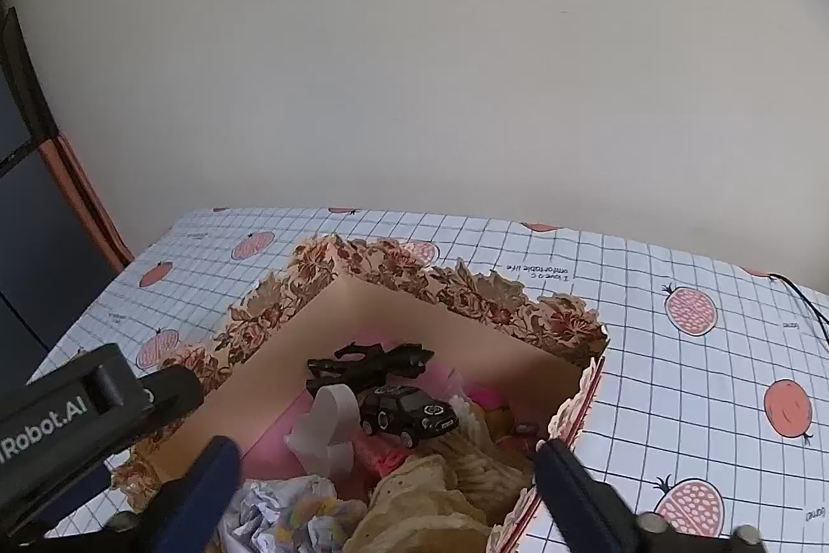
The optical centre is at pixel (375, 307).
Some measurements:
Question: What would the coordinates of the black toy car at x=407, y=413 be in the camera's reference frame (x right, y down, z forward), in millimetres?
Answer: (17, 57, 230)

